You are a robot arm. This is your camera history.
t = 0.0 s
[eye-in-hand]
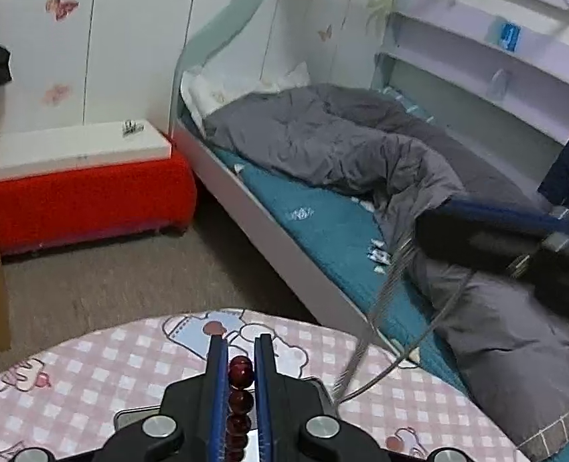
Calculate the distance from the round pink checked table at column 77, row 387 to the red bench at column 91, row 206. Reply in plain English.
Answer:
Estimated: 4 ft.
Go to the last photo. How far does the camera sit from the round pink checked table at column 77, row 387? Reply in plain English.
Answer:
Roughly 1 ft.
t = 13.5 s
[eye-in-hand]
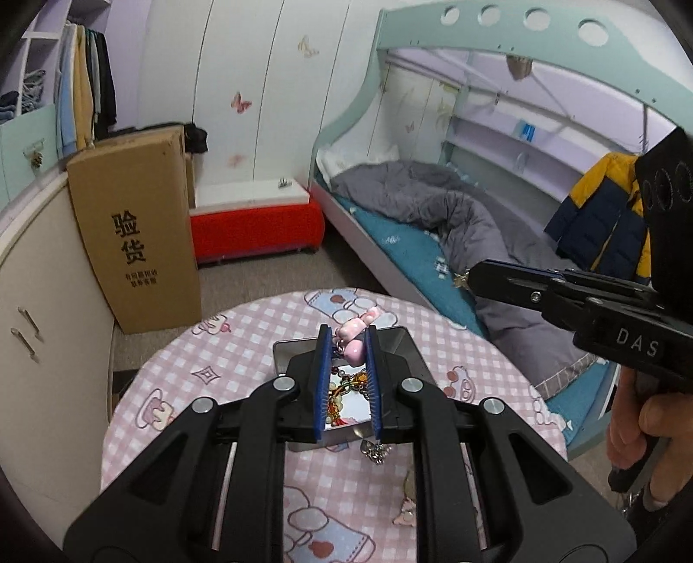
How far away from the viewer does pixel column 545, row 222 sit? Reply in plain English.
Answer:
Roughly 5 ft from the viewpoint.
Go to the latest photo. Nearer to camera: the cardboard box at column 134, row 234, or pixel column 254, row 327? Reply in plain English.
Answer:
That would be pixel column 254, row 327.
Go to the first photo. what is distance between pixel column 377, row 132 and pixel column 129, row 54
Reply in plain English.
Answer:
Around 3 ft.
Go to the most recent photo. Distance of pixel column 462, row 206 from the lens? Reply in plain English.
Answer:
About 4 ft from the camera.
